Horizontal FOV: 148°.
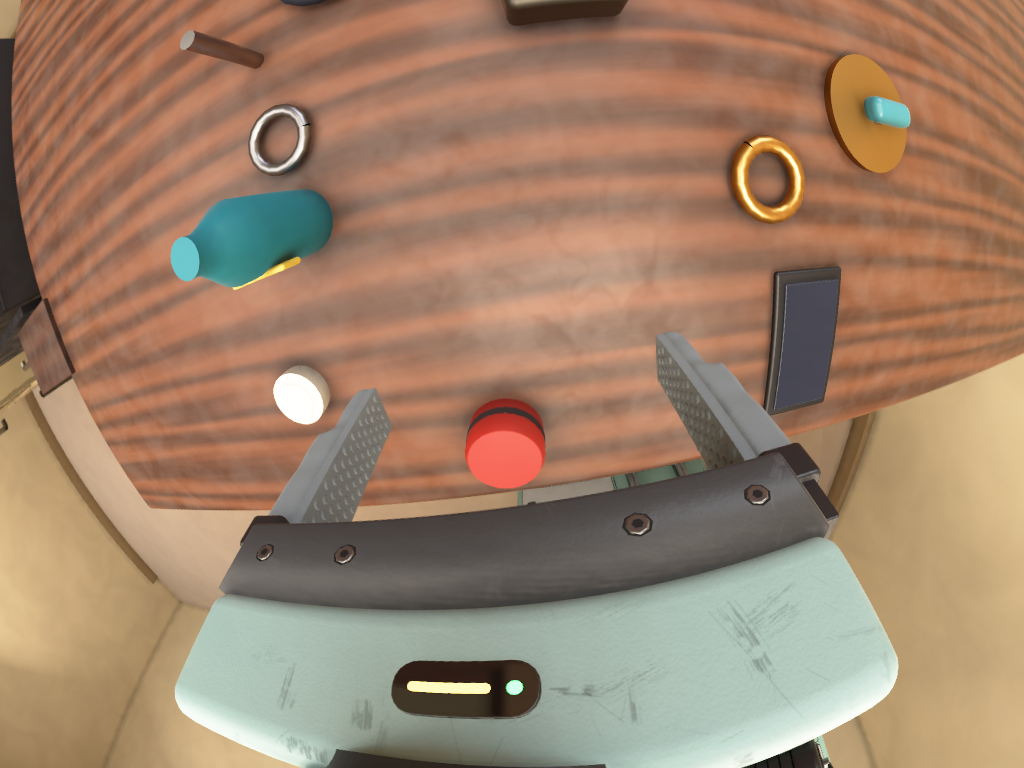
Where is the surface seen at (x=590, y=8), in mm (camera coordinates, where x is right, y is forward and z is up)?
(56, 188, 267)

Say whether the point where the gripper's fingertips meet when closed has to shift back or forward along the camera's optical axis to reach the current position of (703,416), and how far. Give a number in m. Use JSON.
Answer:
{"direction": "back", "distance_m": 0.051}

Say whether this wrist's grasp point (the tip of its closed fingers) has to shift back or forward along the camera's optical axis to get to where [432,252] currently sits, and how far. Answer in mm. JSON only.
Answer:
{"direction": "forward", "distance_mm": 154}

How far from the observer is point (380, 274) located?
316 mm

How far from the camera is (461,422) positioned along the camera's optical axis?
15.14 inches

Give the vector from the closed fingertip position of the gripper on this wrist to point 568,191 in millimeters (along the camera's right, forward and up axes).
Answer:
(43, 129, 149)

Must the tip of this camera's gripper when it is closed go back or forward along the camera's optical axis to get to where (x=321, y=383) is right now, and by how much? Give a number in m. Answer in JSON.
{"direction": "forward", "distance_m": 0.204}

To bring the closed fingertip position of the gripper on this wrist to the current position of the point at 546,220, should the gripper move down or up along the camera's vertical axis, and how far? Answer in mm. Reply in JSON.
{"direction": "up", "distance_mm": 128}

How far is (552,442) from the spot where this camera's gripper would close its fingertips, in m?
0.251

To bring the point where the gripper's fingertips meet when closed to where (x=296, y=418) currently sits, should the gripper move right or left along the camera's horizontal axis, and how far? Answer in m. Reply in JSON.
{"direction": "left", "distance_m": 0.218}

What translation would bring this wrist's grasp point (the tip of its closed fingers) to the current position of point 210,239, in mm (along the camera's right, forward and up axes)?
(-173, 17, 82)

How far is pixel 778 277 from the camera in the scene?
11.67 inches

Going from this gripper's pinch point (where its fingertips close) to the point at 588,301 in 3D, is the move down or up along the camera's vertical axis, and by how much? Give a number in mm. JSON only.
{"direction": "up", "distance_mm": 69}

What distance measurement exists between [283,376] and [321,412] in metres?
0.052

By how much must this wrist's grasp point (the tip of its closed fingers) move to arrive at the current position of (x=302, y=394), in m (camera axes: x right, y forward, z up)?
(-0.202, 0.191, -0.010)

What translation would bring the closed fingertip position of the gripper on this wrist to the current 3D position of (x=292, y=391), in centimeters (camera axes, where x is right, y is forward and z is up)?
(-21.3, 19.0, -0.7)

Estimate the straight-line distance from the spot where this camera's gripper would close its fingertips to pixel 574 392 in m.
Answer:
0.221

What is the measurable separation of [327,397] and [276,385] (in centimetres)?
5.5

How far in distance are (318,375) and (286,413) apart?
0.053 m

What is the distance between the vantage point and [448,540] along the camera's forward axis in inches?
2.43
